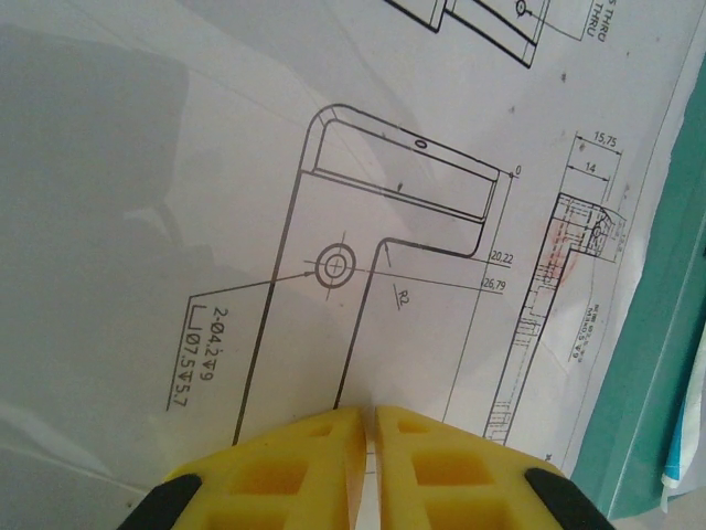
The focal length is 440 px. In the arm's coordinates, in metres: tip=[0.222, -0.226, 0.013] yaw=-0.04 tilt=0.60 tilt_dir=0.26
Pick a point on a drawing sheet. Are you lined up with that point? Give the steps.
Drawing sheet: pixel (332, 221)
Spot straight below the gripper: (360, 425)
Gap right in the image: about -0.007 m
Gap up in the image: about 0.046 m
Image right, in the arm's axes = (cos(yaw), sin(yaw)) = (cos(-0.04), sin(-0.04)) = (0.999, -0.040)
Image up, in the arm's axes = (-sin(yaw), cos(yaw)) = (0.040, 0.999)
Move = gap right * image right + gap up * image up = -0.007 * (0.999, -0.040) + 0.046 * (0.040, 0.999) = (-0.005, 0.046) m
Target = tip + move = (0.222, -0.226) + (-0.005, 0.046) = (0.217, -0.180) m
Length of the move = sqrt((-0.005)^2 + 0.046^2) = 0.046 m
Lined up (within 0.02 m)? 0.046 >= 0.02, so no
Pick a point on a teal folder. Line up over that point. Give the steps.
Teal folder: pixel (651, 420)
Spot straight below the gripper: (360, 425)
Gap right in the image: about 0.123 m
Gap up in the image: about -0.042 m
Image right, in the arm's axes = (cos(yaw), sin(yaw)) = (cos(-0.04), sin(-0.04)) = (0.999, -0.040)
Image up, in the arm's axes = (-sin(yaw), cos(yaw)) = (0.040, 0.999)
Move = gap right * image right + gap up * image up = 0.123 * (0.999, -0.040) + (-0.042) * (0.040, 0.999) = (0.121, -0.047) m
Target = tip + move = (0.222, -0.226) + (0.121, -0.047) = (0.343, -0.273) m
Length of the move = sqrt(0.121^2 + (-0.047)^2) = 0.130 m
Lined up to begin with (within 0.02 m)? 0.130 >= 0.02, so no
